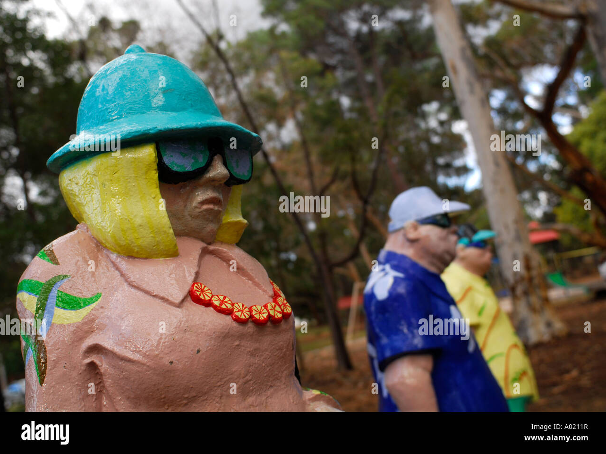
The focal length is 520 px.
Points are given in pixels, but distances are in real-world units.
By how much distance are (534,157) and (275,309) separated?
80.1 ft

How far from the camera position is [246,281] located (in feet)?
6.20

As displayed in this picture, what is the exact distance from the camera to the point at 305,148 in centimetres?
968

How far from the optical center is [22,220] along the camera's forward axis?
6.52 m

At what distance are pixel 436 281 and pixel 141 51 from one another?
6.11 ft

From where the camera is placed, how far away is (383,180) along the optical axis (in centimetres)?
1783

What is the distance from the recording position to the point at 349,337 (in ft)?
57.9

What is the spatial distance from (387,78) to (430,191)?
10.1 m

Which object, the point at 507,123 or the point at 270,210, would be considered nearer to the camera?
the point at 270,210

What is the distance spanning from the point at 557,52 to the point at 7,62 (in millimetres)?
13286

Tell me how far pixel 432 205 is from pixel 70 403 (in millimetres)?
2109

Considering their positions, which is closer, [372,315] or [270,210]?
[372,315]

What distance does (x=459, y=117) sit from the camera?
1840 cm

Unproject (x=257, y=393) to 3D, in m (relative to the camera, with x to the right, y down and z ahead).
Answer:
(-0.15, 0.55, 1.72)

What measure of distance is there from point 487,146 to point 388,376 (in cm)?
675

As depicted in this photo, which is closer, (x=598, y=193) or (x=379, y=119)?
(x=598, y=193)

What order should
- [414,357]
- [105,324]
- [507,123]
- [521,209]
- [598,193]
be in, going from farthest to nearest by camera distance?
[507,123] > [521,209] > [598,193] > [414,357] > [105,324]

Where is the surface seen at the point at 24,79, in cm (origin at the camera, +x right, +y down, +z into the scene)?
(-386, -205, 716)

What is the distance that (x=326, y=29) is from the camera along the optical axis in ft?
52.4

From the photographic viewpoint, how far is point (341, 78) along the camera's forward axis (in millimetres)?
18105

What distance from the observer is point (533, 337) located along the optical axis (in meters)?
8.88

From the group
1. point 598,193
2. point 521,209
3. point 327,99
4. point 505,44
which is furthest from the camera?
point 505,44

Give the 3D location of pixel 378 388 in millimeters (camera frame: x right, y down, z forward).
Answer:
(400, 859, 2741)
